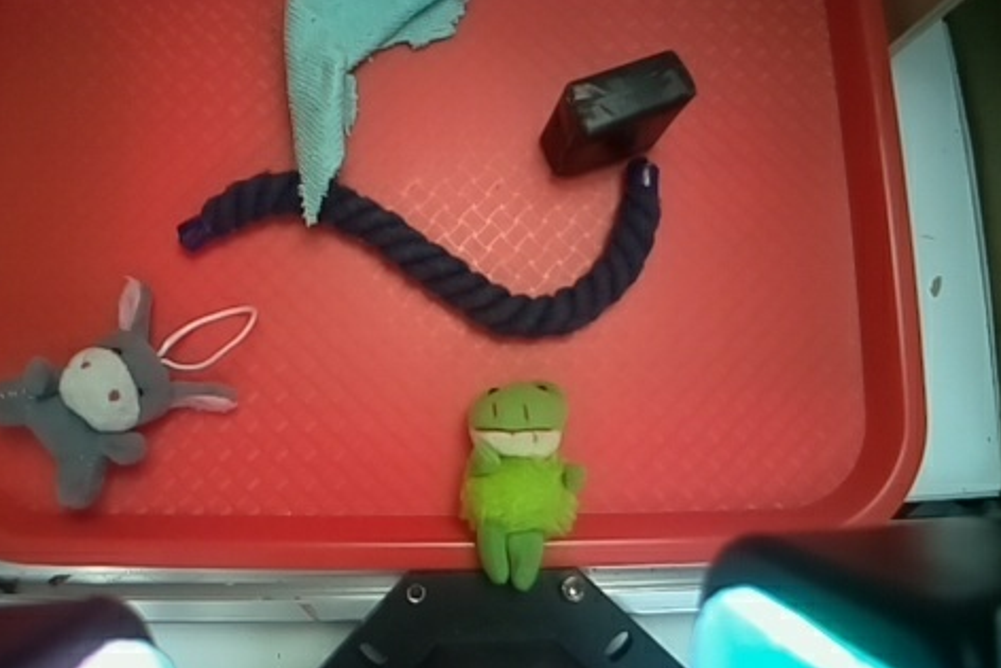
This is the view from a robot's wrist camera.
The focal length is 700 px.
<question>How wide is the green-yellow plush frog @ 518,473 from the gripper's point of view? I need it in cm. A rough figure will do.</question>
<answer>5cm</answer>
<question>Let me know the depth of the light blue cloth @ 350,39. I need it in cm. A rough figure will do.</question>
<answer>30cm</answer>
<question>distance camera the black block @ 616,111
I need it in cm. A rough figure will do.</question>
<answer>27cm</answer>
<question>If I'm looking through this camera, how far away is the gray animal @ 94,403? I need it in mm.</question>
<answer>241mm</answer>
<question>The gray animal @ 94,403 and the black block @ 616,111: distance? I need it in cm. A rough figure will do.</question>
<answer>22cm</answer>
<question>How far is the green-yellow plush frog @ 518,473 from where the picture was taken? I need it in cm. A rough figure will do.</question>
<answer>26cm</answer>
